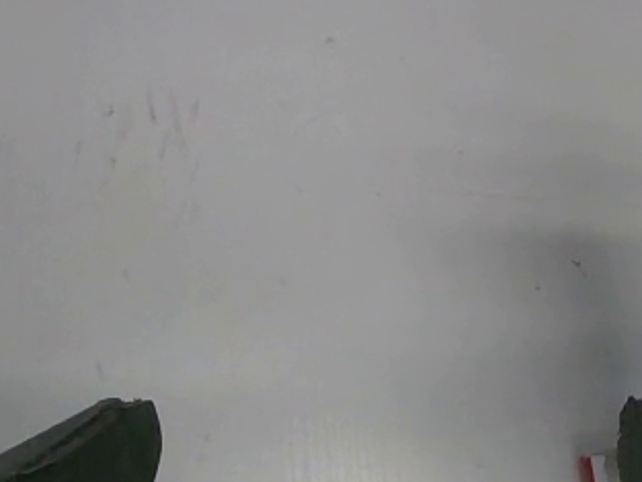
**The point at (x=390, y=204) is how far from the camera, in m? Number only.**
0.411

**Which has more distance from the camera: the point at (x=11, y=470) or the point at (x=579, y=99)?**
point at (x=579, y=99)

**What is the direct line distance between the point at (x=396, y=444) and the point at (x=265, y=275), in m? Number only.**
0.102

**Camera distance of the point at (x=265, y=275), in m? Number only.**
0.387

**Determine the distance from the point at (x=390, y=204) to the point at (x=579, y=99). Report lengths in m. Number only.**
0.133

